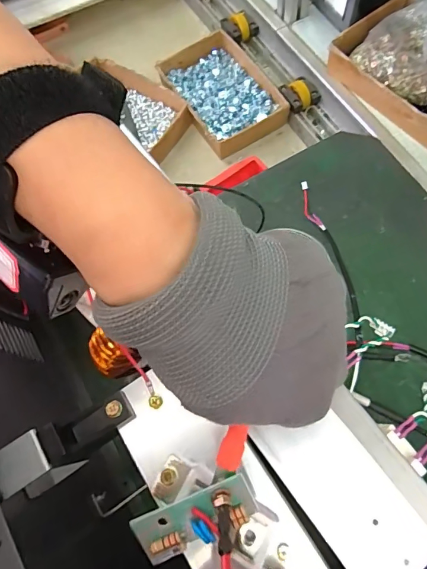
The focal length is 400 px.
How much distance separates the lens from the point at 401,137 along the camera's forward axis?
1.844ft

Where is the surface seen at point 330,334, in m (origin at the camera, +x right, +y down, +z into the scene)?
(0.049, 0.020, 0.168)

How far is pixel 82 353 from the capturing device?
463 millimetres

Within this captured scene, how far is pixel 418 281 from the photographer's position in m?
0.490

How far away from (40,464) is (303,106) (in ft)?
2.044

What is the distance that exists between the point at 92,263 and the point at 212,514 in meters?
0.171

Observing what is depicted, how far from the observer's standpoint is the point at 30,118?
0.126 m

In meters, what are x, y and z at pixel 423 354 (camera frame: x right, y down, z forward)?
(0.246, 0.082, 0.461)

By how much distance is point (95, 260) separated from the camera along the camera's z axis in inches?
5.16

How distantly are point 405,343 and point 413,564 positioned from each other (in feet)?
0.888

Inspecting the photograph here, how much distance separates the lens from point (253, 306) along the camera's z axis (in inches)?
5.78

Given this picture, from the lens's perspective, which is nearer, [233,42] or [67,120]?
[67,120]

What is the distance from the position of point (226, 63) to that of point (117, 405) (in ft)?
2.153

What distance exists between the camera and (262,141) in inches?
27.06

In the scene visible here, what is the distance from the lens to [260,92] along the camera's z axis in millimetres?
675

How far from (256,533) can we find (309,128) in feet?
1.974

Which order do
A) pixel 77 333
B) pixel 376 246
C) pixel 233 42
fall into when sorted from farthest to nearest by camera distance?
pixel 233 42
pixel 376 246
pixel 77 333

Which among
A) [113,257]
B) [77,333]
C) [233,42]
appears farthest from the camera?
[233,42]

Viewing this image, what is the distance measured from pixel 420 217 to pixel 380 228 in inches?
2.23

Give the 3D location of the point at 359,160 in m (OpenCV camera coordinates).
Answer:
(0.205, -0.175, 0.538)

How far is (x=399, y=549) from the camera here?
243 mm

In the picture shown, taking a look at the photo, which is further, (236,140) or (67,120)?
(236,140)

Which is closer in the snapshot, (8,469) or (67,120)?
(67,120)
